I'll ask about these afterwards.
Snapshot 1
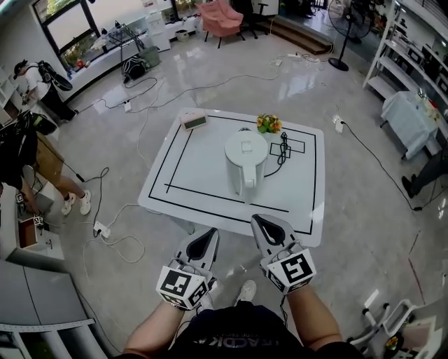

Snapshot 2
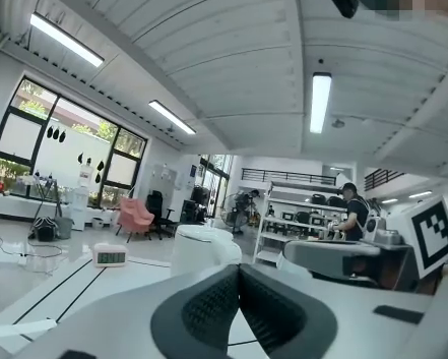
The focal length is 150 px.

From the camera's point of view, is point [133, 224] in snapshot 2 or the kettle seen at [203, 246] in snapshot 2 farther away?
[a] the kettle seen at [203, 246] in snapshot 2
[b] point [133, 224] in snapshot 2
[b] point [133, 224] in snapshot 2

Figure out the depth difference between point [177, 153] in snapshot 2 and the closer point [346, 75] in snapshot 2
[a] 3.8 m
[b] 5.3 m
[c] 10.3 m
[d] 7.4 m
[a] 3.8 m

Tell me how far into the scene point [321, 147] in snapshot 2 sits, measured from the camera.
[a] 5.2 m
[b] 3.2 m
[b] 3.2 m

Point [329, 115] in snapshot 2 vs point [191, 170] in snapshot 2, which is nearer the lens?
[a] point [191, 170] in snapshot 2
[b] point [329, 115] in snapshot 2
[b] point [329, 115] in snapshot 2

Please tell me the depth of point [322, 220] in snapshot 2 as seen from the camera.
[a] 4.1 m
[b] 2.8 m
[b] 2.8 m

